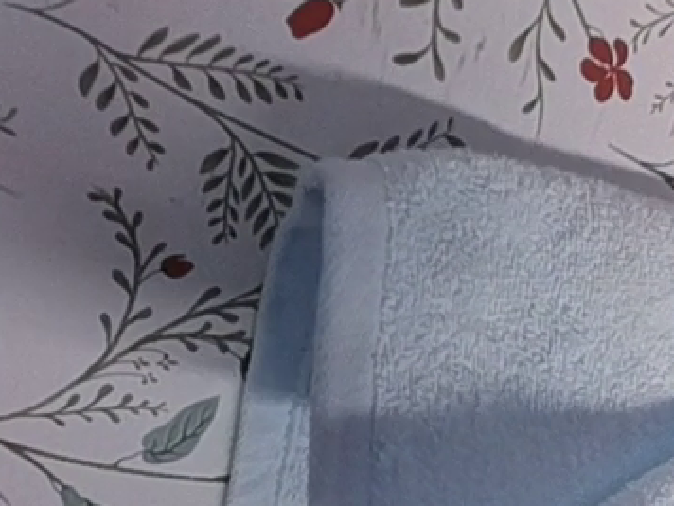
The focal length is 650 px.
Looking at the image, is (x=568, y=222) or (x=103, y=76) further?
(x=568, y=222)

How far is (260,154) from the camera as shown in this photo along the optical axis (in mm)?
137

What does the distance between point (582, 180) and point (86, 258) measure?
116 millimetres

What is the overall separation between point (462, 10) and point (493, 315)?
0.234 ft

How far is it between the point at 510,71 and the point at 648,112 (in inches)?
1.83

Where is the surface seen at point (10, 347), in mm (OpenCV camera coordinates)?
(-73, 20, 131)

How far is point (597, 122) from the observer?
6.22 inches

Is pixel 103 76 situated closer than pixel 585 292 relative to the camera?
Yes

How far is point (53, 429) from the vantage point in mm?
139

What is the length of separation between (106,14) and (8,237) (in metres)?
0.050

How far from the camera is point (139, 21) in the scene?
123 millimetres

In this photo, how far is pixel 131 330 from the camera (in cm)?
13.9

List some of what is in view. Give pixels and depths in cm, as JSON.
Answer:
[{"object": "towel", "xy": [608, 366], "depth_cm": 16.3}]

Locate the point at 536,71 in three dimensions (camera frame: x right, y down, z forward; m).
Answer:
(0.048, -0.045, 0.150)

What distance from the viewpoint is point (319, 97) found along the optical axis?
13.7cm

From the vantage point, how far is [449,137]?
14.8 cm

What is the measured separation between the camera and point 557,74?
0.496 feet
